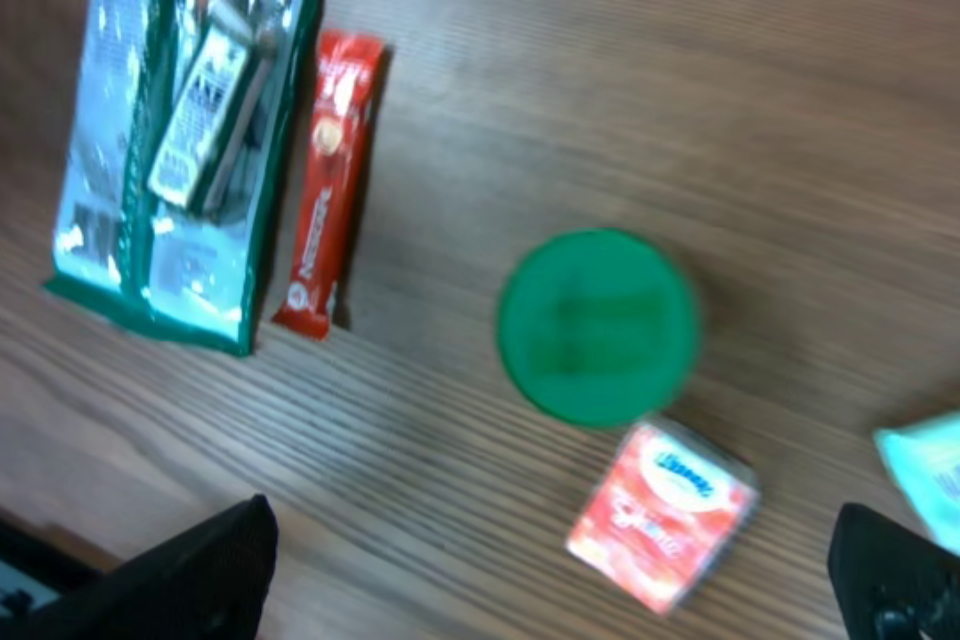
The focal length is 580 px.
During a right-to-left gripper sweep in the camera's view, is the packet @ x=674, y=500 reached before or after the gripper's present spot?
before

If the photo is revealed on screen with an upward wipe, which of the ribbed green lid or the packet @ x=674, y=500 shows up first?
the packet

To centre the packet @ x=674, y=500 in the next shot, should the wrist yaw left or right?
right

